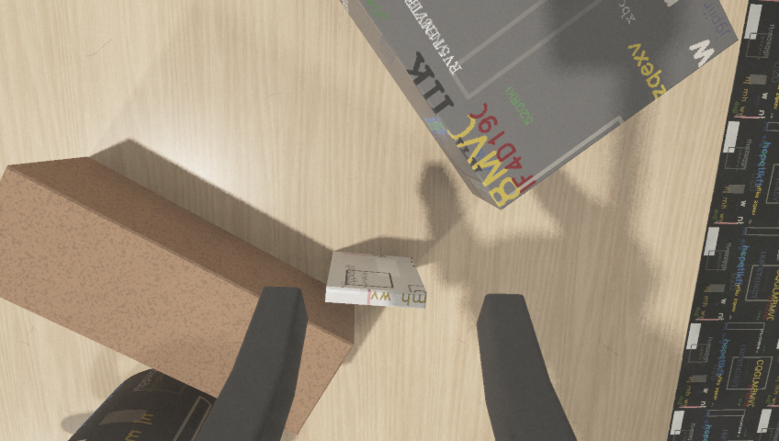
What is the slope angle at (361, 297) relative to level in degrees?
0°
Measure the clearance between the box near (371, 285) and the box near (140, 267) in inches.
0.4 inches
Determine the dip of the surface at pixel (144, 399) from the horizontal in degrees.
90°
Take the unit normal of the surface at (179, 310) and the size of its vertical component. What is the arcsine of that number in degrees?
90°
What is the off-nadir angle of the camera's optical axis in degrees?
13°
